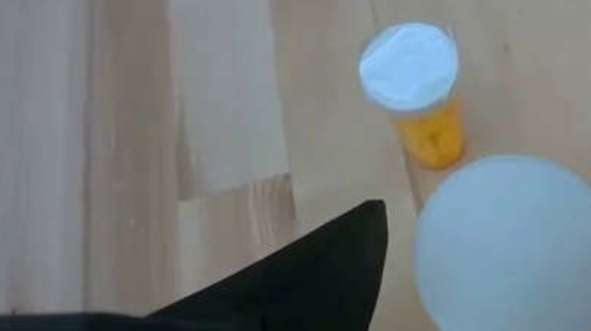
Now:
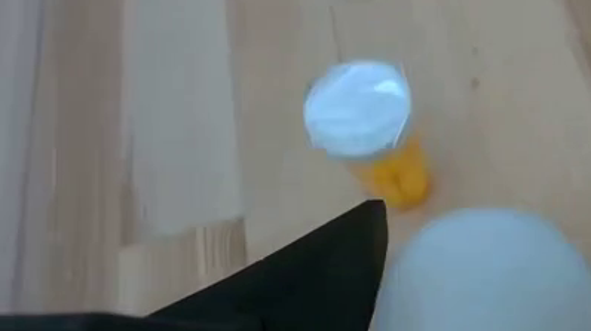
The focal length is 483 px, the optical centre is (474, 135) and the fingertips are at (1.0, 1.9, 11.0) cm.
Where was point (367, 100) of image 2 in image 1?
[417, 58]
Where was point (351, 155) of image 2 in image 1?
[399, 110]
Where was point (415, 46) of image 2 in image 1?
[447, 13]
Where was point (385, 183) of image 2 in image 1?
[423, 141]
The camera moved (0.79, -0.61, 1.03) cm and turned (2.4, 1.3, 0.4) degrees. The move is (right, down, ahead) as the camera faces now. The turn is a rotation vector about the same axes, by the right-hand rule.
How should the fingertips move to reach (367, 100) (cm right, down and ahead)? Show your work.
Same point in image 1: (417, 58)
Lens distortion: small
With the camera's turn undone = (417, 58) rotated by (-2.4, -1.3, -0.4) degrees = (406, 79)
Disparity in x = 406 - 367 = 39 px
Pixels from centre = 406 - 474 = -68 px
Depth = (focal length · move right - pixels from centre · move ahead) / disparity = (483 · 0.79 - (-68) · 1.03) / 39 = (381.57 - (-70.04)) / 39 = 451.61 / 39 = 11.6 cm
Right of the camera = (x - centre x) · depth / focal length = (367 - 474) · 11.6 / 483 = -2.6 cm
Down from the camera = (y - centre y) · depth / focal length = (100 - 135) · 11.6 / 483 = -0.8 cm
From the fingertips = (right, down, depth) - fingertips = (-2.6, -0.8, 11.6) - (1.0, 1.9, 11.0) = (-3.6, -2.7, 0.6) cm
Would closing now pinch that exact spot? no
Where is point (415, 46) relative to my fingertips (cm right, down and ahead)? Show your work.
Same point in image 1: (447, 13)
Lens distortion: small
With the camera's turn undone = (447, 13) rotated by (-2.4, -1.3, -0.4) degrees = (436, 34)
Disparity in x = 436 - 415 = 21 px
Pixels from centre = 436 - 474 = -38 px
Depth = (focal length · move right - pixels from centre · move ahead) / disparity = (483 · 0.79 - (-38) · 1.03) / 21 = (381.57 - (-39.14)) / 21 = 420.71 / 21 = 20.0 cm
Right of the camera = (x - centre x) · depth / focal length = (415 - 474) · 20.0 / 483 = -2.4 cm
Down from the camera = (y - centre y) · depth / focal length = (46 - 135) · 20.0 / 483 = -3.7 cm
From the fingertips = (right, down, depth) - fingertips = (-2.4, -3.7, 20.0) - (1.0, 1.9, 11.0) = (-3.4, -5.6, 9.0) cm
Would closing now pinch that exact spot? no
